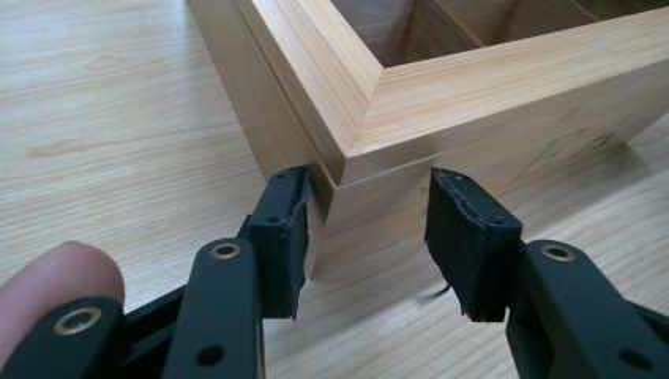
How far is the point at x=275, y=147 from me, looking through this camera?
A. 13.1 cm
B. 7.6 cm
A
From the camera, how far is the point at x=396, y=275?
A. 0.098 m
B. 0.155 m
B
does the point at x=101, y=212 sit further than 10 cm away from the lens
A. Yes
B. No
A
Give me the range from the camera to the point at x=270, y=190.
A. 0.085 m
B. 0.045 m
A
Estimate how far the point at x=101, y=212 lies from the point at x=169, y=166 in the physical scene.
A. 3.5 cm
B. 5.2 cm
A
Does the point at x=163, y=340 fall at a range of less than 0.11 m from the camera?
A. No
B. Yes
B
